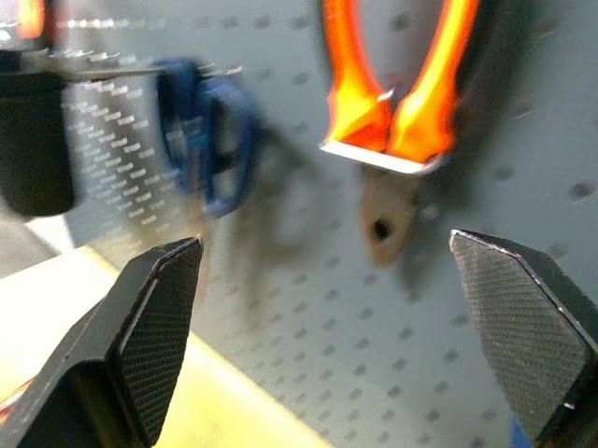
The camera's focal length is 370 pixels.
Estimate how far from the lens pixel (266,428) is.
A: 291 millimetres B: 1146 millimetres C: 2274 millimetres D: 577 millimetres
A: 291 millimetres
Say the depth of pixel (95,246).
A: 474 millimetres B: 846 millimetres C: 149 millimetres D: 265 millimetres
A: 474 millimetres
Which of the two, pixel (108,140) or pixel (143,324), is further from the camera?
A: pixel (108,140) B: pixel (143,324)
A: pixel (108,140)
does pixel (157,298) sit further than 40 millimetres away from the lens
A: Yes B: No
A: Yes
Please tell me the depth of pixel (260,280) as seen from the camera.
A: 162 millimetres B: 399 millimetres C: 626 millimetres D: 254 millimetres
D: 254 millimetres
